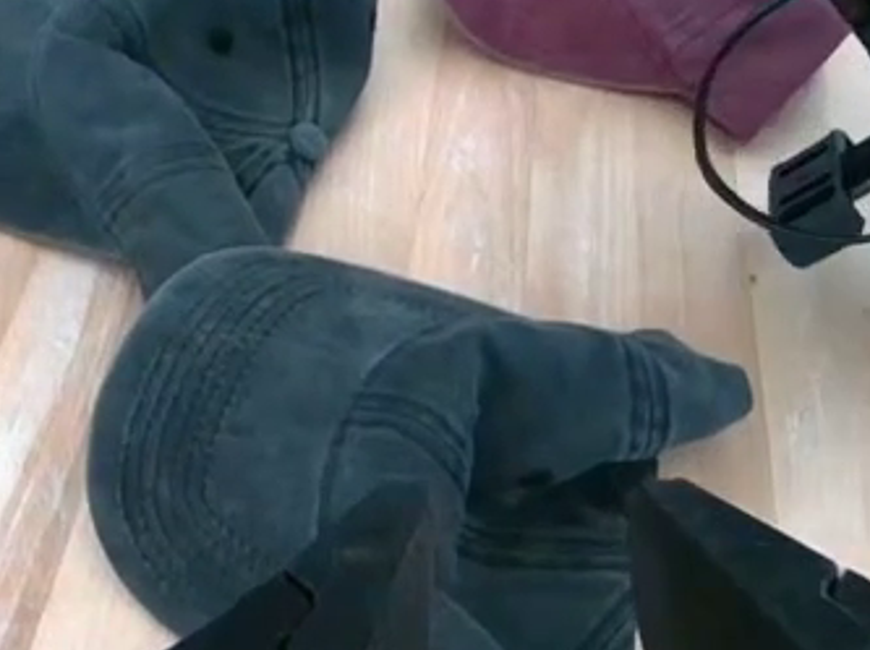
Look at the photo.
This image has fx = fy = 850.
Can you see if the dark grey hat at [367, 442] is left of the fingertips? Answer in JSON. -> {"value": true}
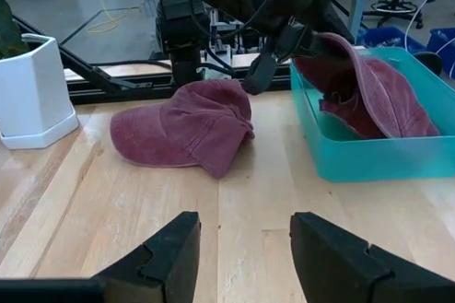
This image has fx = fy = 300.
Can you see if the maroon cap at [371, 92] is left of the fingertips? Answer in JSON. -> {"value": false}
